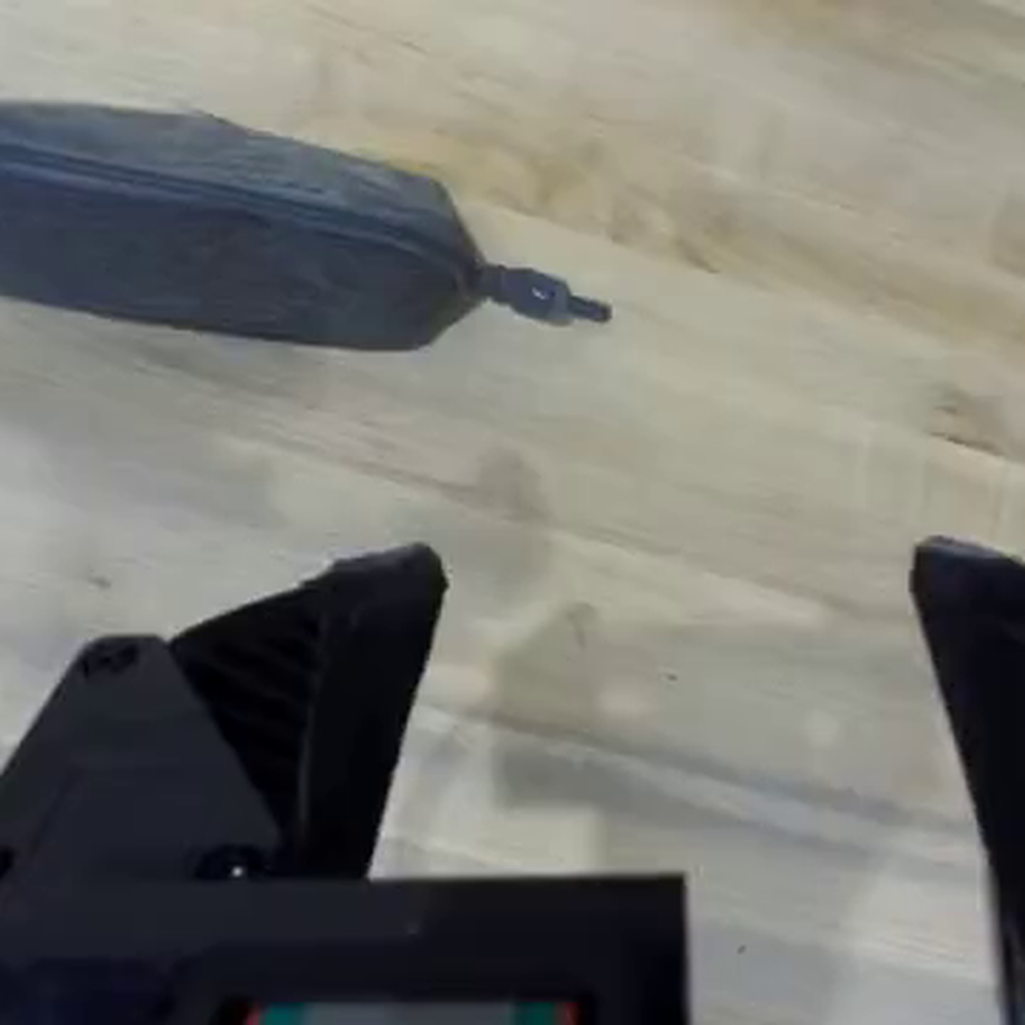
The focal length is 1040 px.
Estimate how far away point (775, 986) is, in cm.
45.4
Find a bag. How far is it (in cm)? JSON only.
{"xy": [135, 214], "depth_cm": 37.4}
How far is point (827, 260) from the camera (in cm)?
50.2
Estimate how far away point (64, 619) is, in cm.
43.3
